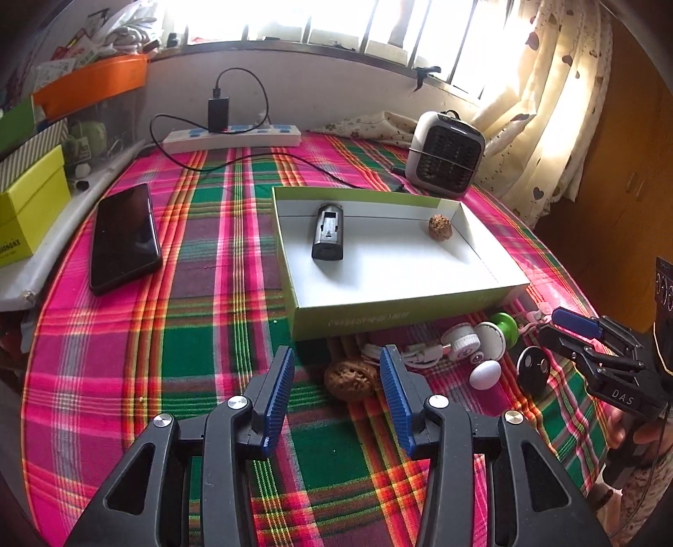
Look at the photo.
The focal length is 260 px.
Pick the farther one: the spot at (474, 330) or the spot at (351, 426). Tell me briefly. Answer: The spot at (474, 330), I'd say.
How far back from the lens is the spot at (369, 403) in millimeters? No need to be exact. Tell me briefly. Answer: About 147mm.
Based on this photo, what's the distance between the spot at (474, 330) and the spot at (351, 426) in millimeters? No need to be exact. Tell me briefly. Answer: About 121mm apart.
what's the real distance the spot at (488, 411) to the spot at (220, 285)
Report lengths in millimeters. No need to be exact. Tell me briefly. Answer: Looks like 225mm.
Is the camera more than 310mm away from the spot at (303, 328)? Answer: No
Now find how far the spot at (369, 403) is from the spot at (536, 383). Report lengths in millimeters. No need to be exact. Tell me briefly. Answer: approx 161mm
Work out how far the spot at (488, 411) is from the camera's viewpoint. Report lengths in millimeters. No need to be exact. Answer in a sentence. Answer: It's 153mm away.
